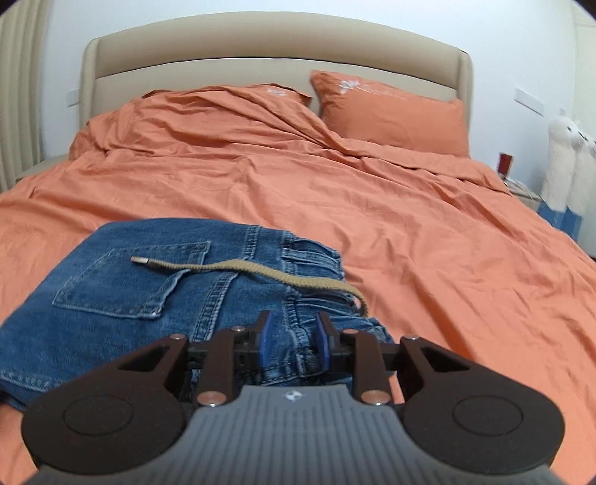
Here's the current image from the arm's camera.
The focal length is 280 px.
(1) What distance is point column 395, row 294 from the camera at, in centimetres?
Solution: 27.1 cm
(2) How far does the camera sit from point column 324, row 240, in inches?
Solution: 13.9 in
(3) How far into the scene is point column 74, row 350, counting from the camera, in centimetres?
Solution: 13.6 cm
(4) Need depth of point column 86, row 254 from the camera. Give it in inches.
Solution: 9.6 in
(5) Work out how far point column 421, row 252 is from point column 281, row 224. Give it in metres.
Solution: 0.194 m
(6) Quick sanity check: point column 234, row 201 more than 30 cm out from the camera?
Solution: yep
